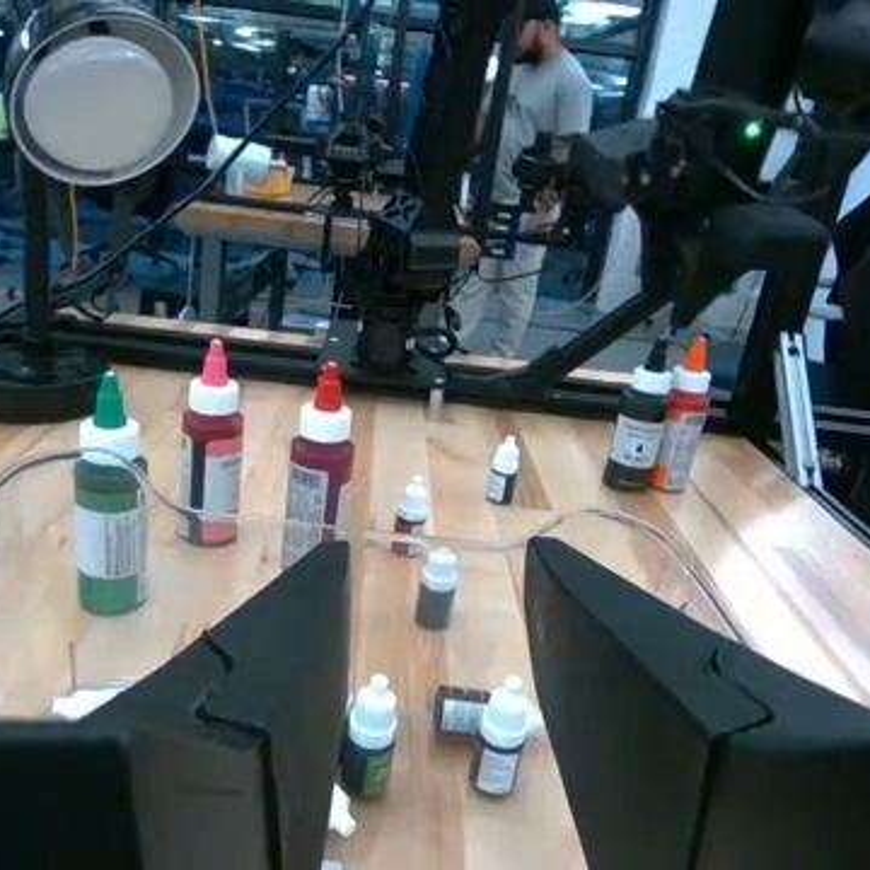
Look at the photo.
In the left-right direction, the white cap at <375, 721> is displaced from the claw by 1 cm left.
Measured from the fingertips, the green bottle at <107, 486> is 29 cm away.
Projected onto the approach axis, the distance from the fingertips to the white cap at <375, 721> comes to 15 cm.
